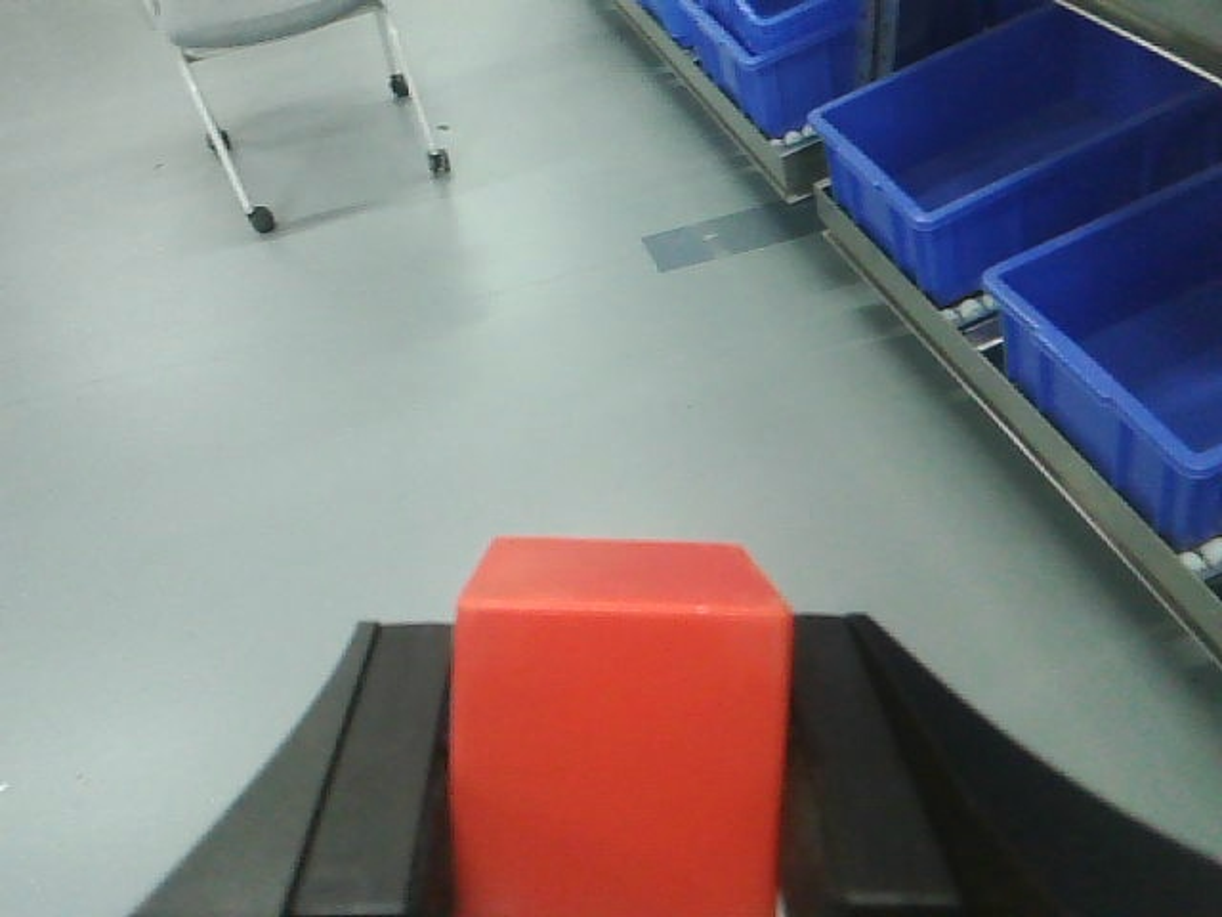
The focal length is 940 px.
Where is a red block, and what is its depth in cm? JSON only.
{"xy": [621, 667], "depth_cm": 9.5}
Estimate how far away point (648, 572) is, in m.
0.106
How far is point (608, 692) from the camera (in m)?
0.096
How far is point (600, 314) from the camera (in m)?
1.749
